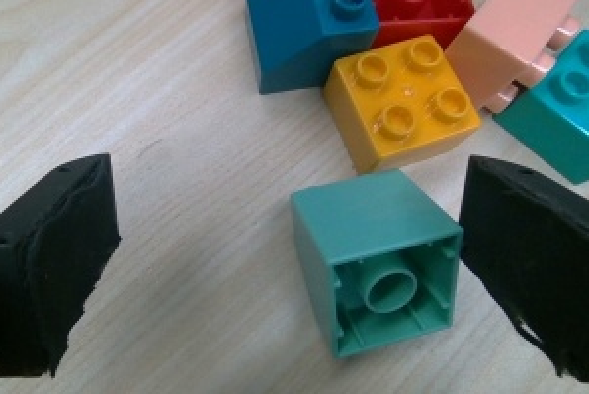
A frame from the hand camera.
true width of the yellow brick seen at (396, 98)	3.6 centimetres
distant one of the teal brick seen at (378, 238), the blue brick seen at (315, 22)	the blue brick
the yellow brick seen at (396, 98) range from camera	11.9 centimetres
